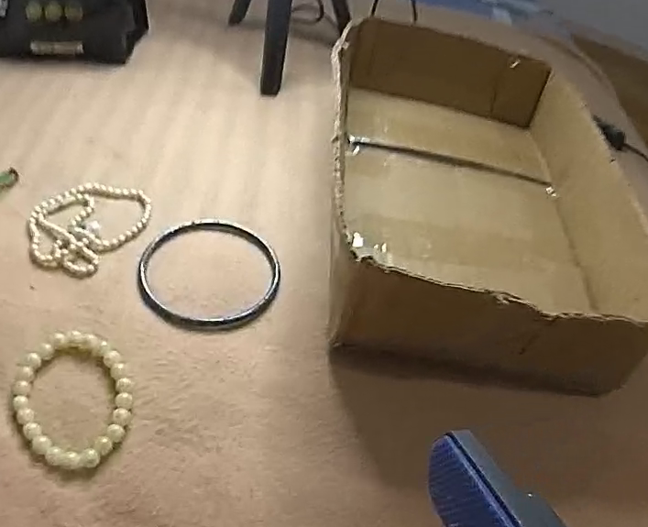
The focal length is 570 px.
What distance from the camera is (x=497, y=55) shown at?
40.3 centimetres

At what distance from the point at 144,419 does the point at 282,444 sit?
5.9 cm

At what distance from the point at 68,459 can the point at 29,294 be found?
3.69 inches

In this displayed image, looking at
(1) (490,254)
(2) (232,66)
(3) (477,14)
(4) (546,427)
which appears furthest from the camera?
(3) (477,14)

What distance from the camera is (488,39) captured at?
1.881 feet

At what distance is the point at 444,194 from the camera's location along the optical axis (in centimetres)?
35.1

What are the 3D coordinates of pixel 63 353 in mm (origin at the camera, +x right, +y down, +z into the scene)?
(-117, 41, 233)

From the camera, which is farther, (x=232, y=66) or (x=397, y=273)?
(x=232, y=66)

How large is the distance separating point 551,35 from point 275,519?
2.286 feet

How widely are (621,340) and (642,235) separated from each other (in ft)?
0.261

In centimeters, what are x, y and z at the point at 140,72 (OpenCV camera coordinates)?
(-14.0, -15.3, 41.1)

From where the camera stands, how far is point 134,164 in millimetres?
331

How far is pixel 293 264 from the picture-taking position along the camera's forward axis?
29.5cm

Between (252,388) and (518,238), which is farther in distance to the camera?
(518,238)

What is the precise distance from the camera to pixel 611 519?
227 mm

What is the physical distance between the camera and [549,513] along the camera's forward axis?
83mm

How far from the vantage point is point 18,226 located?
0.915ft
